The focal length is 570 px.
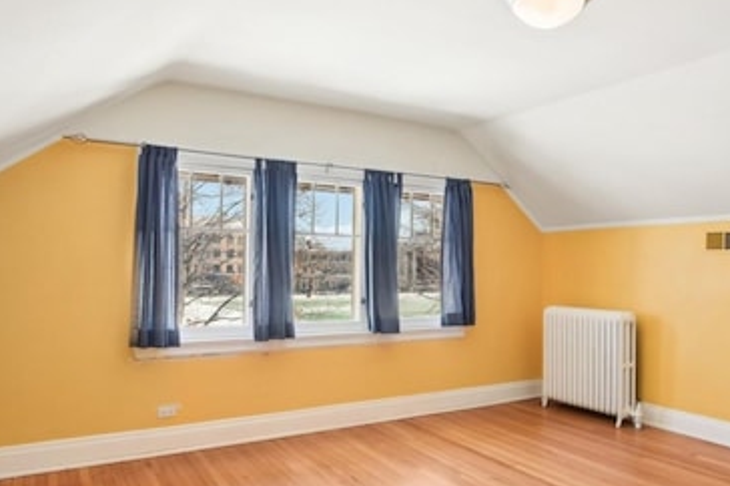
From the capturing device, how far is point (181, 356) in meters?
4.15

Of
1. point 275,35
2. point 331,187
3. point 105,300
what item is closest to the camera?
point 275,35

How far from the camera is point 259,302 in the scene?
432cm

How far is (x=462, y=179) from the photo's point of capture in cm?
522

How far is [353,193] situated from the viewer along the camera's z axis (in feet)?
16.1

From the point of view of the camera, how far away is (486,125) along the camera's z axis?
4897 millimetres

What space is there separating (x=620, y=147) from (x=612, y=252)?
3.89ft

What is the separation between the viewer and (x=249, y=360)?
436 cm

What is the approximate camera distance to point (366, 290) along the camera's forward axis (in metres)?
4.79

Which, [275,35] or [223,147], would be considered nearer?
[275,35]

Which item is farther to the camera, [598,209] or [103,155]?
[598,209]

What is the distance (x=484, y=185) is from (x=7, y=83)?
3905 mm

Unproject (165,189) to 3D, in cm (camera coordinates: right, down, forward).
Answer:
(-129, -34, 406)

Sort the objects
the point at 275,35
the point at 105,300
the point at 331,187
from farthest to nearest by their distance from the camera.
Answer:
the point at 331,187, the point at 105,300, the point at 275,35

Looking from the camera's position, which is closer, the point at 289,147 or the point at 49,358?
the point at 49,358

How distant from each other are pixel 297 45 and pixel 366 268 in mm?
1959

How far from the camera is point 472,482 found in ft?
11.0

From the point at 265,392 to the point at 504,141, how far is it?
9.40ft

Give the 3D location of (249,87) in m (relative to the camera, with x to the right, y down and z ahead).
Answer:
(-0.77, -1.08, 4.26)

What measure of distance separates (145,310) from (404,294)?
2.13 m

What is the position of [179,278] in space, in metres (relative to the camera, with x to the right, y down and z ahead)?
(-1.25, 0.26, 4.19)

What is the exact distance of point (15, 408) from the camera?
3.73 m

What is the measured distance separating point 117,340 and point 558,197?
12.3ft
